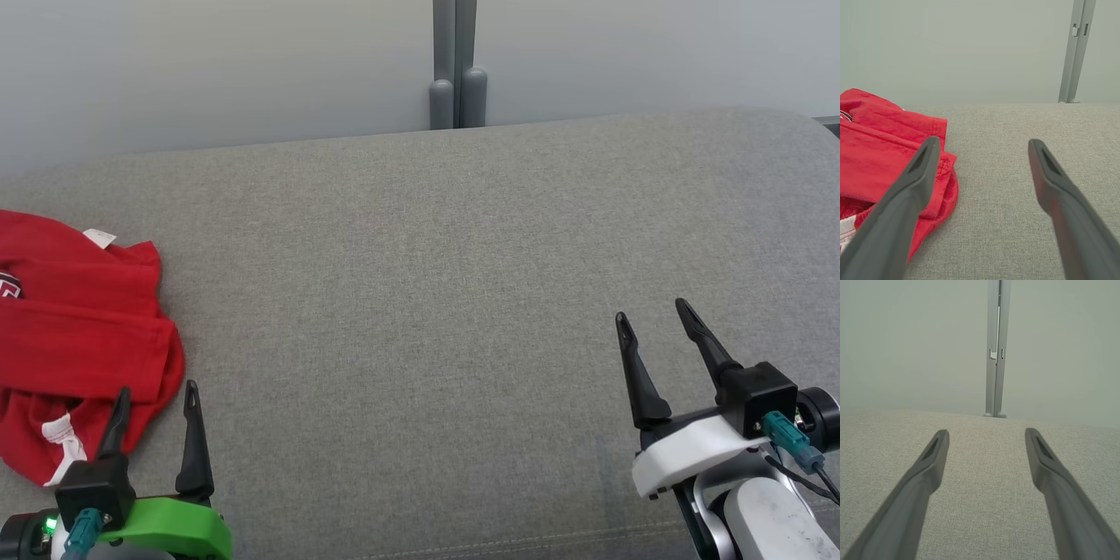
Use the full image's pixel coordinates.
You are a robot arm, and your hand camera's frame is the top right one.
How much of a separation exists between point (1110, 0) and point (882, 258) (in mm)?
830

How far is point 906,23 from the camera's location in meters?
0.653

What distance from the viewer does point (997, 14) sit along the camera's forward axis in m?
0.641

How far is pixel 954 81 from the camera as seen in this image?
0.750 meters

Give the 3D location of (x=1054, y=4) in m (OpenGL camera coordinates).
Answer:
(0.216, 0.396, -0.627)

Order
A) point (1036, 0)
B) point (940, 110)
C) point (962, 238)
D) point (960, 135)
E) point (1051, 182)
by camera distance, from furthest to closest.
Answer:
point (1036, 0)
point (940, 110)
point (960, 135)
point (962, 238)
point (1051, 182)

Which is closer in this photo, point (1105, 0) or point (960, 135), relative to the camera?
point (960, 135)

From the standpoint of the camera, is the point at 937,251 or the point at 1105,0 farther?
the point at 1105,0

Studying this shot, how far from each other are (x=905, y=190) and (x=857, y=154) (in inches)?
6.69

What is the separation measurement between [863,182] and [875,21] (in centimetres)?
64.1

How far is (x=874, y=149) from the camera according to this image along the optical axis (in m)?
0.226

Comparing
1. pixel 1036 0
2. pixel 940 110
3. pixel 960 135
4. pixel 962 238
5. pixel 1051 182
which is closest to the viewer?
pixel 1051 182

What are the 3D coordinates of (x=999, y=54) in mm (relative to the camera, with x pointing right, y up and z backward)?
(64, 274, -703)

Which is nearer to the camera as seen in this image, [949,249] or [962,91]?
[949,249]

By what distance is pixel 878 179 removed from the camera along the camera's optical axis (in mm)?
202

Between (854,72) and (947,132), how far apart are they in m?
0.571

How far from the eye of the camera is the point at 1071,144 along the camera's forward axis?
1.074 feet

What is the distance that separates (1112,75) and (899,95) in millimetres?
744

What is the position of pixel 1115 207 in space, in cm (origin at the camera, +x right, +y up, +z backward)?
(14.3, -7.2, -23.5)

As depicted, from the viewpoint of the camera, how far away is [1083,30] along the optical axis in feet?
2.205

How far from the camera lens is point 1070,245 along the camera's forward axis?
0.065 meters

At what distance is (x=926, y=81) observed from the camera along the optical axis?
2.455ft

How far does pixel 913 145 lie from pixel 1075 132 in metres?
0.255
